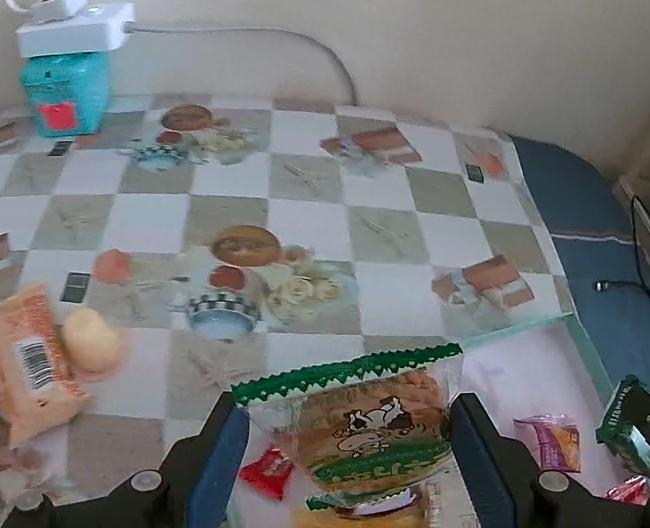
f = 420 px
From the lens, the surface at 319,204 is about 13.9 inches away.
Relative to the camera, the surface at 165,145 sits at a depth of 14.4 inches.
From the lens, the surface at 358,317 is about 11.7 inches away.
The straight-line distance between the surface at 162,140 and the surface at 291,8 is 7.1 inches.
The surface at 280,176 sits 14.4 inches from the camera.
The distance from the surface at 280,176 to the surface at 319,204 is 1.8 inches.
